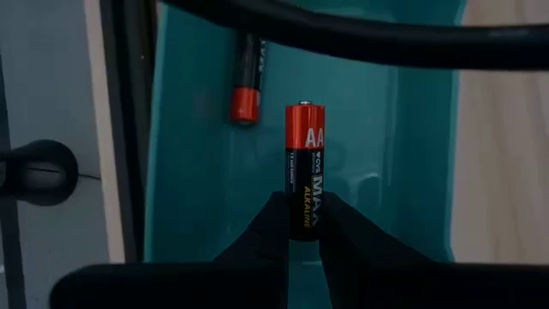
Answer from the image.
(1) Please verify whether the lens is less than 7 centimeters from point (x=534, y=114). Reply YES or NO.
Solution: NO
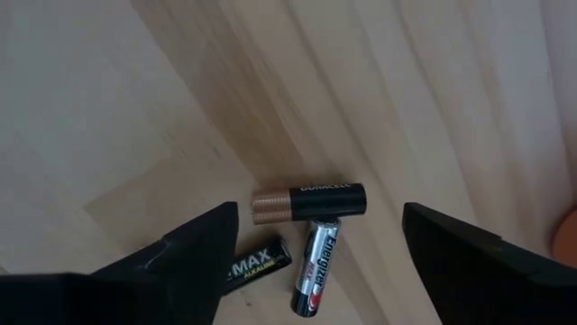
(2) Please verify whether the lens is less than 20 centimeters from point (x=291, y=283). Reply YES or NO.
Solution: YES
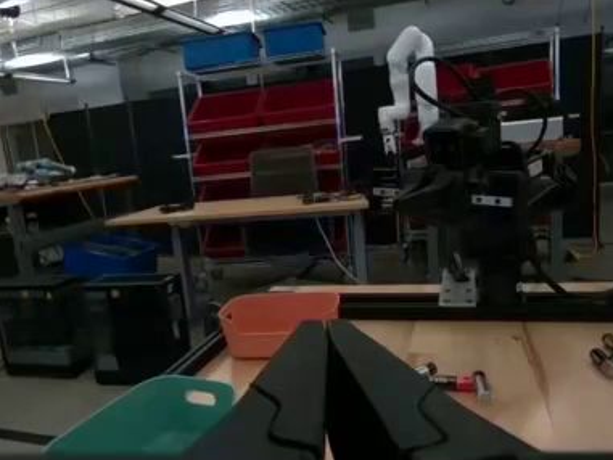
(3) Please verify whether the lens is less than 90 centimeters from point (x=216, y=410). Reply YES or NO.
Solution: YES
